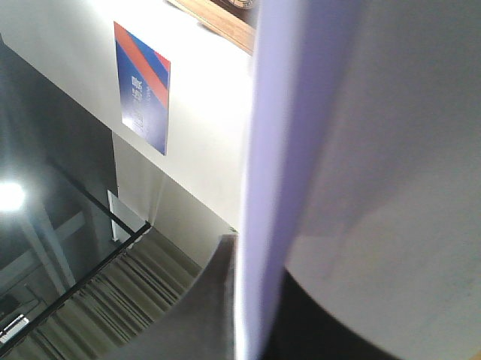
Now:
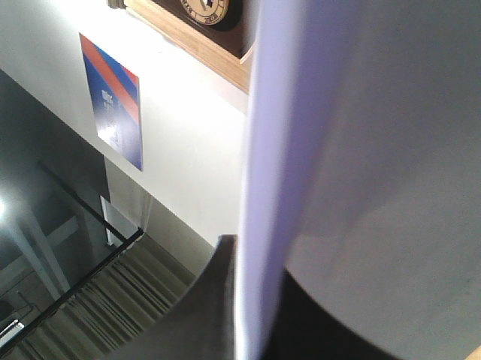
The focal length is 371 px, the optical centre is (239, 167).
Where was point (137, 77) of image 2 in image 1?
[170, 62]
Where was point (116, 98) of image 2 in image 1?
[146, 84]
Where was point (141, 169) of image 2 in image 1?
[164, 153]
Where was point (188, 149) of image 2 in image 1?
[215, 130]
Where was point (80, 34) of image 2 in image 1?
[115, 22]
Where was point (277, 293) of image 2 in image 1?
on the gripper
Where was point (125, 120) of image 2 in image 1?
[153, 105]
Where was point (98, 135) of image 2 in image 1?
[123, 121]
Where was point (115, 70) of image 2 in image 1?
[147, 56]
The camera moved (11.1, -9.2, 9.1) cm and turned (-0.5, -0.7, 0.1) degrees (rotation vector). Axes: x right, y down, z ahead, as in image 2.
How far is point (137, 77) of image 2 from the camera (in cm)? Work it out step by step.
Same point in image 1: (170, 62)
Lens distortion: small
With the camera's turn undone = (170, 62) rotated by (0.5, 0.7, -0.1) degrees = (174, 59)
Shift in x = 174 - 137 = 37 px
Pixels from centre = 174 - 239 = -65 px
Depth = (focal length * move right - pixels from centre * move ahead) / shift = (371 * 11.1 - (-65) * 9.1) / 37 = (4118.1 - (-591.5)) / 37 = 4709.6 / 37 = 127.3 cm
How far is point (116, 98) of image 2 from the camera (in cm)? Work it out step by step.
Same point in image 1: (146, 84)
Lens distortion: small
With the camera's turn undone = (146, 84) rotated by (0.5, 0.7, -0.1) degrees = (150, 81)
Shift in x = 150 - 116 = 34 px
Pixels from centre = 150 - 239 = -89 px
Depth = (focal length * move right - pixels from centre * move ahead) / shift = (371 * 11.1 - (-89) * 9.1) / 34 = (4118.1 - (-809.9)) / 34 = 4928 / 34 = 144.9 cm
